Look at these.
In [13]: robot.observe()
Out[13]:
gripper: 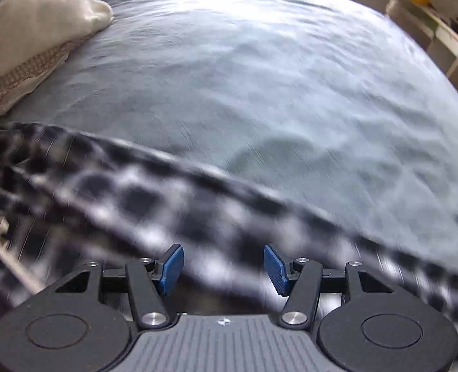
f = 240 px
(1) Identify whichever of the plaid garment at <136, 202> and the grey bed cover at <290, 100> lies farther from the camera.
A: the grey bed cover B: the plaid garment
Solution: A
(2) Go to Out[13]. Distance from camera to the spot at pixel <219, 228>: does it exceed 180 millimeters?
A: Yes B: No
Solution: A
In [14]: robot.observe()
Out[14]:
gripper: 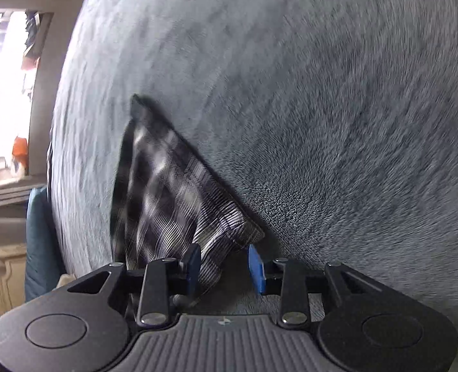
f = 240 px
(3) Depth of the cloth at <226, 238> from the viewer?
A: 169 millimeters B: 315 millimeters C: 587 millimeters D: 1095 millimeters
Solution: A
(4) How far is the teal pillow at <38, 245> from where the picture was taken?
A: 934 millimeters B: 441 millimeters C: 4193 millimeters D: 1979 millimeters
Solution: A
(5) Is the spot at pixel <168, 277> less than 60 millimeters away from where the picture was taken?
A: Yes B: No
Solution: B
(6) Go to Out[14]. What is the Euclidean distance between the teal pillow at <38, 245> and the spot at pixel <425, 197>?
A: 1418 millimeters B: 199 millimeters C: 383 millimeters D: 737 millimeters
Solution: A
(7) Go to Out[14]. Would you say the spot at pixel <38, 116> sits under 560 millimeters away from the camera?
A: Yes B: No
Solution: B
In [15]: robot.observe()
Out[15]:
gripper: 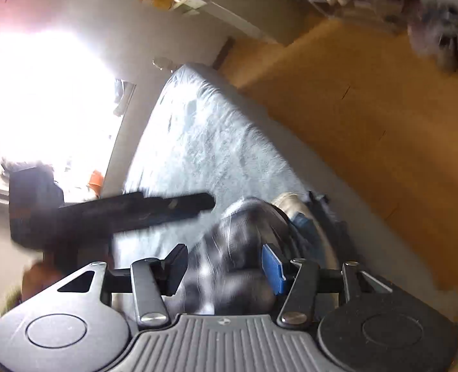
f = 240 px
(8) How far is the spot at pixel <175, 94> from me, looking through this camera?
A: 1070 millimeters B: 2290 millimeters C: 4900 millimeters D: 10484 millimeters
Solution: A
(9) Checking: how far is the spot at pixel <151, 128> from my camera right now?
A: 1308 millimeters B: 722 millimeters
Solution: A
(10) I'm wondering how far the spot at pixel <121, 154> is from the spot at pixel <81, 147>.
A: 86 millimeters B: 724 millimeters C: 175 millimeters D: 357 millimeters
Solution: B
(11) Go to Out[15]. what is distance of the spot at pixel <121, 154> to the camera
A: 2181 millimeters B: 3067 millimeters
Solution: A
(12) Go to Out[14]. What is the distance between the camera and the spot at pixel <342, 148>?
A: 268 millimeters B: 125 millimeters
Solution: B
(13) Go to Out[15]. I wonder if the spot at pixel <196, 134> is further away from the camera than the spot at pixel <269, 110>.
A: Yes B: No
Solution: B
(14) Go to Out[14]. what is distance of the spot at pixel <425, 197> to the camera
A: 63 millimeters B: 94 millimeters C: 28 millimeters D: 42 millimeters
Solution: B
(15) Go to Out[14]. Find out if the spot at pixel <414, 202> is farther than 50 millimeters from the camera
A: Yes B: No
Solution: A
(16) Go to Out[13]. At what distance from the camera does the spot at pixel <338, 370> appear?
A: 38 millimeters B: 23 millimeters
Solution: A
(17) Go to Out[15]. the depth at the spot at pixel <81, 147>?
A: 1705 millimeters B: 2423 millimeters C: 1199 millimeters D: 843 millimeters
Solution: B
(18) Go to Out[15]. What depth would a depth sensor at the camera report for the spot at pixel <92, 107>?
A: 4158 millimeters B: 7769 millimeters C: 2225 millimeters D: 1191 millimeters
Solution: C
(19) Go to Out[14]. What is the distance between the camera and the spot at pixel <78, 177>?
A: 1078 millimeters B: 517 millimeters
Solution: B
